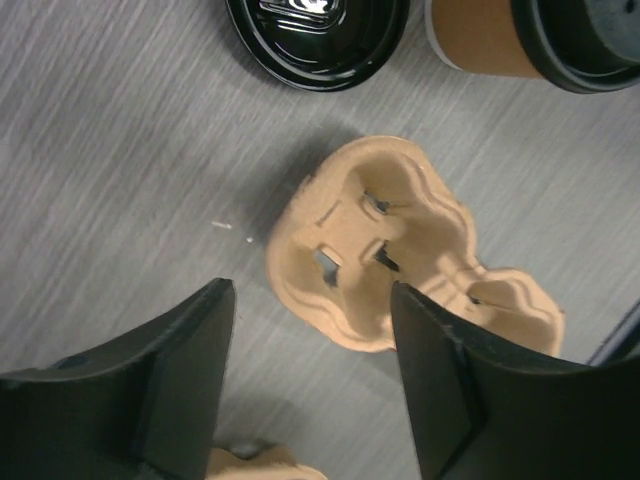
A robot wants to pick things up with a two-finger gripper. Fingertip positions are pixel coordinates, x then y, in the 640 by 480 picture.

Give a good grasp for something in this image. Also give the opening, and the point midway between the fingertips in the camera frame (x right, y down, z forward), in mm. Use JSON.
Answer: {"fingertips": [[406, 314], [492, 212]], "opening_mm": 85, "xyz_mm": [82, 14, 253]}

